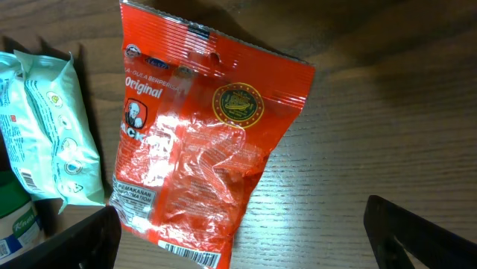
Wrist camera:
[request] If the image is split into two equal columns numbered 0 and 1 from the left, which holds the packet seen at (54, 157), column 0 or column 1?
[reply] column 0
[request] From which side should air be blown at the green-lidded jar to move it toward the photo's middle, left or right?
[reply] left
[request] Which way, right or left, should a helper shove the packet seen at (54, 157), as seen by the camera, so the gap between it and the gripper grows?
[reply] left
